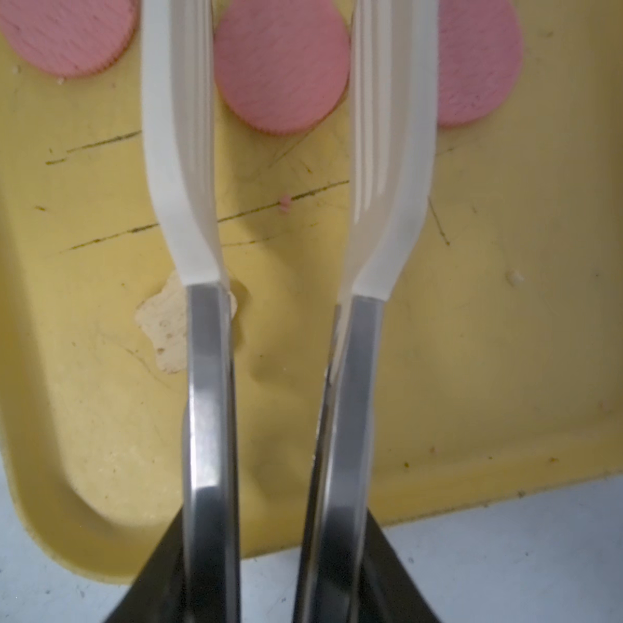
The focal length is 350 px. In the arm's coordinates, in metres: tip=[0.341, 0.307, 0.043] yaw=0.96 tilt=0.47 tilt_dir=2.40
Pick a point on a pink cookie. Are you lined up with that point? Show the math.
Pink cookie: pixel (70, 37)
Going straight down, the gripper lands at: (271, 477)
Error right in the picture: about -0.061 m
Error up in the picture: about 0.126 m
Picture right, in the arm's axes = (cos(yaw), sin(yaw)) = (cos(0.96), sin(0.96)) = (0.574, 0.819)
Picture up, in the arm's axes = (-sin(yaw), cos(yaw)) = (-0.819, 0.574)
Move = error right * picture right + error up * picture up = -0.061 * (0.574, 0.819) + 0.126 * (-0.819, 0.574) = (-0.138, 0.022) m
New position = tip + move = (0.341, 0.307) + (-0.138, 0.022) = (0.203, 0.329) m
Distance to move = sqrt((-0.138)^2 + 0.022^2) = 0.140 m
Lined up (within 0.02 m)? 0.140 >= 0.02, so no
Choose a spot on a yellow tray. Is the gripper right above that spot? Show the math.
Yellow tray: pixel (544, 379)
Going straight down, the gripper lands at: (271, 477)
Error right in the picture: about 0.092 m
Error up in the picture: about 0.030 m
Picture right, in the arm's axes = (cos(yaw), sin(yaw)) = (cos(0.96), sin(0.96)) = (0.574, 0.819)
Picture up, in the arm's axes = (-sin(yaw), cos(yaw)) = (-0.819, 0.574)
Move = error right * picture right + error up * picture up = 0.092 * (0.574, 0.819) + 0.030 * (-0.819, 0.574) = (0.028, 0.093) m
New position = tip + move = (0.341, 0.307) + (0.028, 0.093) = (0.369, 0.400) m
Distance to move = sqrt(0.028^2 + 0.093^2) = 0.097 m
Lined up (within 0.02 m)? 0.097 >= 0.02, so no
